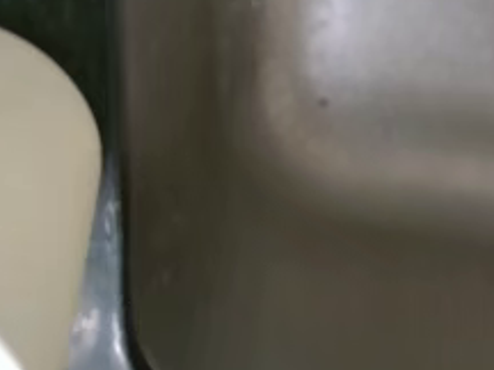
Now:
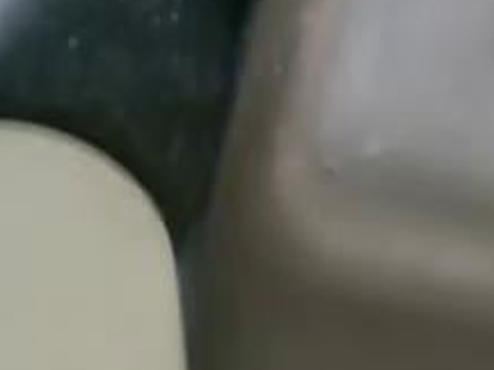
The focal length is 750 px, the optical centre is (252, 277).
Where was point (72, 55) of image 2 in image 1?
out of view
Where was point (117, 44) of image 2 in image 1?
out of view
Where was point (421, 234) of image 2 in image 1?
[420, 154]
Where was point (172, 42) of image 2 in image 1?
out of view
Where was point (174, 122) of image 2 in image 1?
out of view
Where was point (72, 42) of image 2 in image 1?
out of view
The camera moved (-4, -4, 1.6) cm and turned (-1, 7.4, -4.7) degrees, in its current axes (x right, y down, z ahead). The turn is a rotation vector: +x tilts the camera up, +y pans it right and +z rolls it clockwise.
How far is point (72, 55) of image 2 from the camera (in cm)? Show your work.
Match in image 1: out of view, so can't triangulate
Depth by eye ≈ 12.4 cm
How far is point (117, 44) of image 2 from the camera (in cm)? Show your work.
Match in image 1: out of view, so can't triangulate
Depth by eye ≈ 12.3 cm
